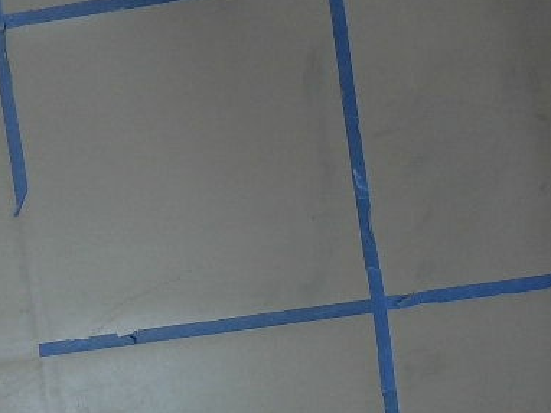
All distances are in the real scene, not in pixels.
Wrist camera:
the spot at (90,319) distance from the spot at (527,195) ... 324 mm
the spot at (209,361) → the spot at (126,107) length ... 193 mm
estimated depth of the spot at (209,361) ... 482 mm
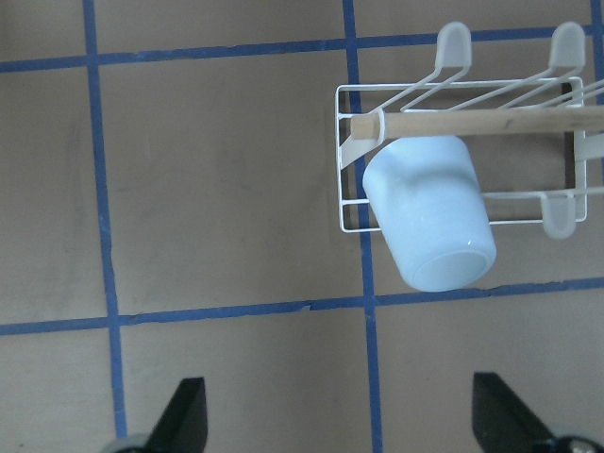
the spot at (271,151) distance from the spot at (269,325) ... 162 mm
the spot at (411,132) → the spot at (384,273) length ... 201 mm
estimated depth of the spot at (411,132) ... 236 mm
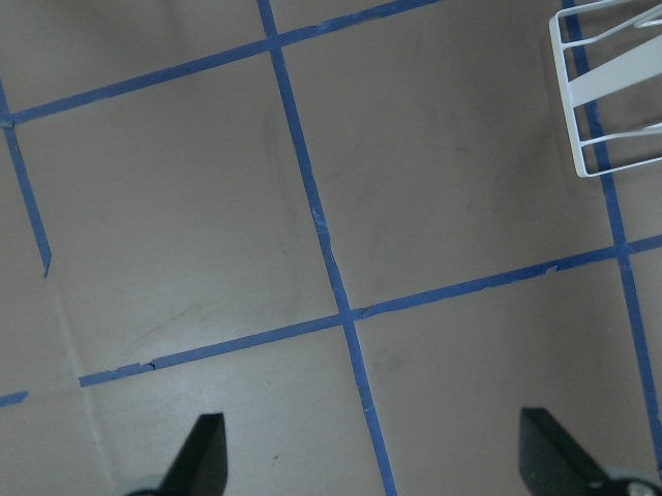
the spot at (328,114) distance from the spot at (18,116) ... 271 mm
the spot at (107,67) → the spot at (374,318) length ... 314 mm
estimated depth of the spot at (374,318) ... 418 mm
